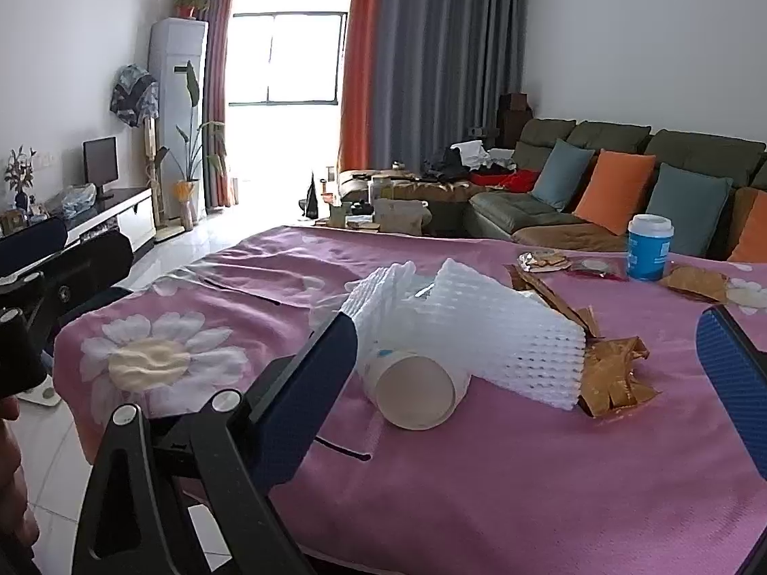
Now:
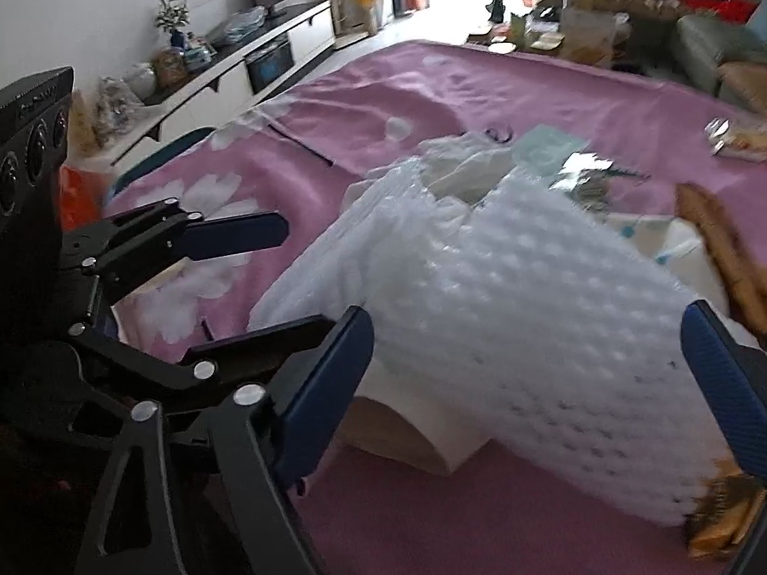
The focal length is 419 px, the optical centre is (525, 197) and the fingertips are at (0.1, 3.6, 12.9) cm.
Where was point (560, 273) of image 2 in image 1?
[480, 297]
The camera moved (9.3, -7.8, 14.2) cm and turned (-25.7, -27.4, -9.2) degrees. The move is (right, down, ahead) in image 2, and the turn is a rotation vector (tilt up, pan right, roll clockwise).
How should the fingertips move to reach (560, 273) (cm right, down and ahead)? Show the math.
Match in image 1: (480, 297)
Lens distortion: small
Without the rotation = (480, 297) rotated by (25.7, 27.4, 9.2) degrees = (690, 112)
Shift in y = 112 - 273 = -161 px
Pixels from centre = 112 - 197 = -85 px
Depth = (focal length × move down - pixels from centre × move ahead) / shift = (419 × (-7.8) - (-85) × 14.2) / (-161) = (-3268.2 - (-1207)) / (-161) = -2061.2 / (-161) = 12.8 cm
Right of the camera = (x - centre x) × depth / focal length = (560 - 525) × 12.8 / 419 = 1.1 cm
Down from the camera = (y - centre y) × depth / focal length = (273 - 197) × 12.8 / 419 = 2.3 cm
From the fingertips = (right, down, depth) - fingertips = (1.1, 2.3, 12.8) - (0.1, 3.6, 12.9) = (1.0, -1.3, -0.1) cm
Between the fingers? maybe
